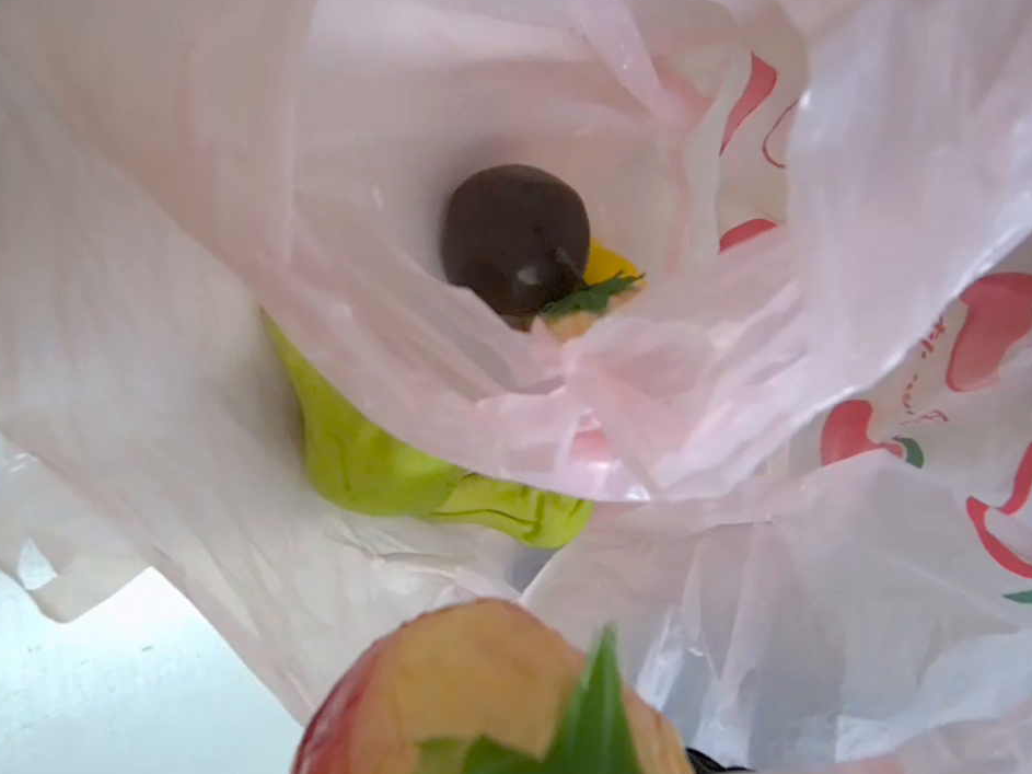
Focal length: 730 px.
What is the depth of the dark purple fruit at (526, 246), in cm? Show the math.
Physical span ≈ 6.4 cm
Endpoints: (452, 193), (582, 286)
Span in pixels = √((582 - 452)² + (286 - 193)²) = 160 px
Distance from the camera = focal length · physical span / span in pixels = 730 · 6.4 / 160 = 29.2 cm
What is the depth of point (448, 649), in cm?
7.8
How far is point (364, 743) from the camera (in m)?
0.072
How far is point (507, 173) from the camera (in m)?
0.295
